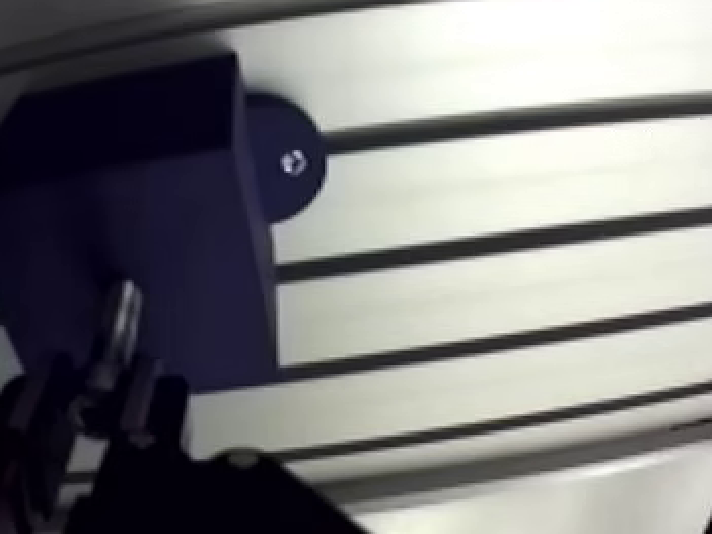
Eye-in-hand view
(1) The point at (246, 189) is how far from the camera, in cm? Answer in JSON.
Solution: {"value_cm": 19.9}
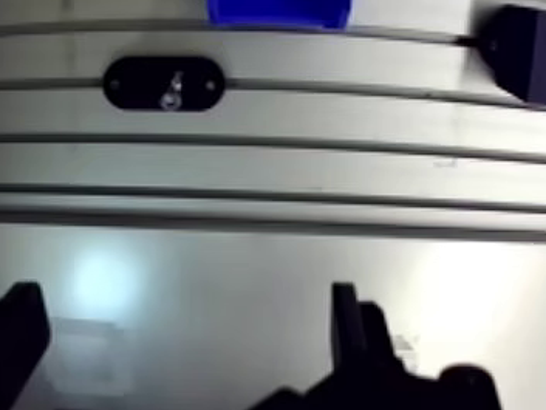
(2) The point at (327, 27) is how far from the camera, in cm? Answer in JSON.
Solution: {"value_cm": 43.9}
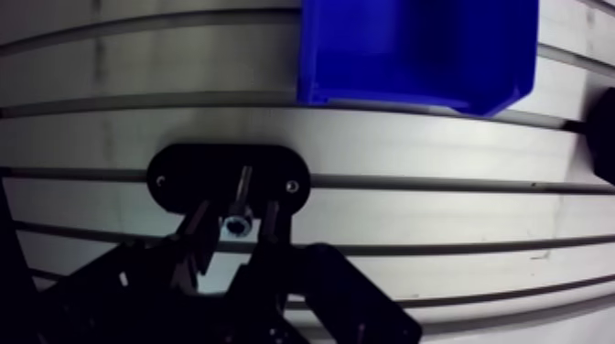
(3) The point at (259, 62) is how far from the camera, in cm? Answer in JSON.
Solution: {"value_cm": 19.4}
